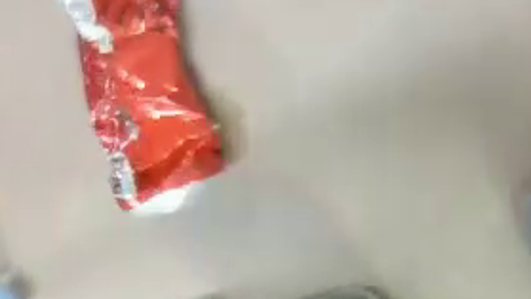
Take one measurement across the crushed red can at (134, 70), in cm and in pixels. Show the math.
True span ≈ 4.5 cm
Opposite edges: (84, 85), (181, 57)
Apparent span = √((181 - 84)² + (85 - 57)²) = 101 px
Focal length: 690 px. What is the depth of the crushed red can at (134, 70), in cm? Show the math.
Depth = focal length · true span / apparent span = 690 · 4.5 / 101 = 30.7 cm
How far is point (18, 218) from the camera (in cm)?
38.5
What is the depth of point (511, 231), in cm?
30.9
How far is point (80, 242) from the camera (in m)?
0.378
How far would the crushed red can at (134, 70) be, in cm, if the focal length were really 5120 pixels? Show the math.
Depth = focal length · true span / apparent span = 5120 · 4.5 / 101 = 228.1 cm
